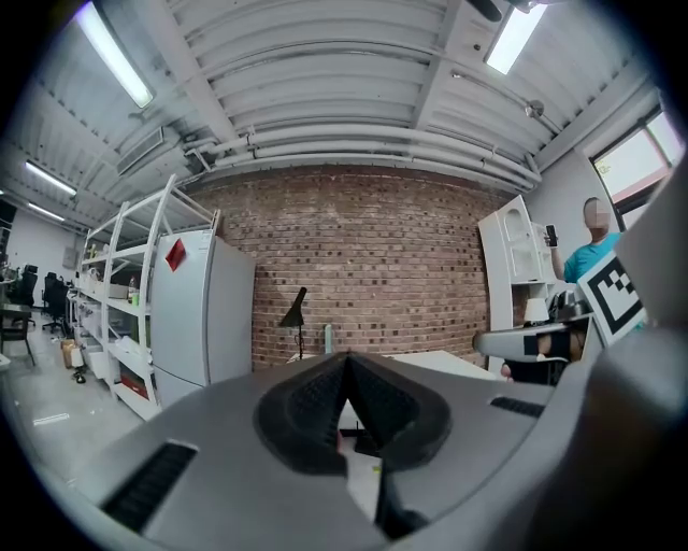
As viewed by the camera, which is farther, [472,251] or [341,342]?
[472,251]

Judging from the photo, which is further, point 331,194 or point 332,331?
point 331,194

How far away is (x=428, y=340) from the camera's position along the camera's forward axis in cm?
118.9

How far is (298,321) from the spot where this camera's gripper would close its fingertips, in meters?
0.822

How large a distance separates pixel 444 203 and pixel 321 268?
136.8 centimetres

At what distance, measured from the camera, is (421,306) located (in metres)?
1.241

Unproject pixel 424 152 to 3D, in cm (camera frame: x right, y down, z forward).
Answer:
(74.2, -113.0, 122.4)

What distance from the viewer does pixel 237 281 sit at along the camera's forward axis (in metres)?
0.972

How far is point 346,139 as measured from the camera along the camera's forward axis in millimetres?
1213

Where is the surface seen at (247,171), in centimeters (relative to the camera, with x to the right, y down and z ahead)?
(-107.1, -111.9, 146.5)

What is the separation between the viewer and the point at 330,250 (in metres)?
1.317

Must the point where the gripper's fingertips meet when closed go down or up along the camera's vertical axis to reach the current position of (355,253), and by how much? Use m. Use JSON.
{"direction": "up", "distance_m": 0.212}

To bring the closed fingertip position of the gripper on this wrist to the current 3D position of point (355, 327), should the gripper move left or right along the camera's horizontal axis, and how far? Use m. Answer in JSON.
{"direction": "right", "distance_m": 0.073}

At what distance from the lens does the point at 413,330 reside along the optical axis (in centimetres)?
120.5

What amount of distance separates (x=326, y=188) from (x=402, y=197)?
28.65 inches

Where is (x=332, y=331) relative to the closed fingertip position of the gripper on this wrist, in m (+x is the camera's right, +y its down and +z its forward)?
(-0.101, 0.402, 1.093)

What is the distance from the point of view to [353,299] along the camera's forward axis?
49.17 inches

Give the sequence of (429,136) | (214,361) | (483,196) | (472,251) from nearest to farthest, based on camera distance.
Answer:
(214,361) < (429,136) < (472,251) < (483,196)

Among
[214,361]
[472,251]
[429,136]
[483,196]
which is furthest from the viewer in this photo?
[483,196]

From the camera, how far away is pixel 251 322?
1126mm

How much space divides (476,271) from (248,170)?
2.578 m

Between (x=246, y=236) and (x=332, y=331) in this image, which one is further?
(x=246, y=236)

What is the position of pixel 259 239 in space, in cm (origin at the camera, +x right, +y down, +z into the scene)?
(-75.4, -29.6, 132.6)

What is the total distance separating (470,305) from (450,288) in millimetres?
259

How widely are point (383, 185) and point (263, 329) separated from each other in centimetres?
167.7

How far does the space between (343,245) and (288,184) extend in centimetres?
84.4

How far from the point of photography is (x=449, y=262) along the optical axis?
4.300 feet
